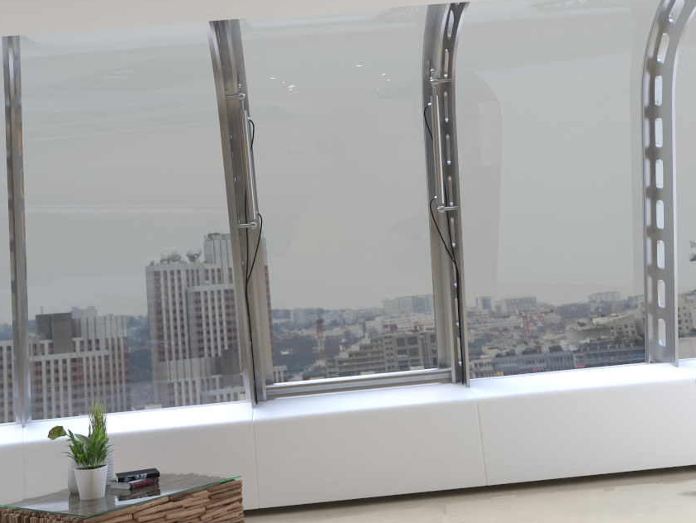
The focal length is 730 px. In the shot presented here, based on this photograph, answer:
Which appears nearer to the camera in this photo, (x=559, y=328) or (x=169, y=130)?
(x=169, y=130)

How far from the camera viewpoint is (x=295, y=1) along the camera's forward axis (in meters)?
3.87

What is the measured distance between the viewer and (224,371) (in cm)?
546

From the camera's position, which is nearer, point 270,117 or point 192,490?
point 192,490

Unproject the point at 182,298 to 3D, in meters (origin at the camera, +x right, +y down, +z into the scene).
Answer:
(-1.22, 0.27, 5.34)

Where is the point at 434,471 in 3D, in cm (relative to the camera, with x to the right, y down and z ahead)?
(58, 142, 503)

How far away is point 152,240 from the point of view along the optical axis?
5.26 meters

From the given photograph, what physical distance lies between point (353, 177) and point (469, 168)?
857 millimetres

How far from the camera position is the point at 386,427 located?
504cm

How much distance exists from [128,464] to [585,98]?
4118 millimetres

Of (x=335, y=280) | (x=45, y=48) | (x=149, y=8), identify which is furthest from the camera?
(x=335, y=280)

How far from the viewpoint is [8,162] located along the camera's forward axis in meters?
5.04

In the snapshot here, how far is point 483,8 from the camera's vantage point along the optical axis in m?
4.87

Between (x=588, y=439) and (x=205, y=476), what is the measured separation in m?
2.65

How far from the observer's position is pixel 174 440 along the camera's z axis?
494 cm

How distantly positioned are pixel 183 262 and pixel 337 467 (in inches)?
71.1

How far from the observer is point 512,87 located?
17.4ft

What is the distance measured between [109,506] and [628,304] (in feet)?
13.2

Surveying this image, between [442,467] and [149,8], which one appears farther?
[442,467]

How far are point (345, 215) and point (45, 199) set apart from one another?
7.08ft

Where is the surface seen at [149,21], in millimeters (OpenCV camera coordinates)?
(-1083, -1304, 3919)

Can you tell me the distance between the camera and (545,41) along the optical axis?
515 centimetres

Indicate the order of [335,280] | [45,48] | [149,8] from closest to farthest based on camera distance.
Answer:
[149,8] < [45,48] < [335,280]
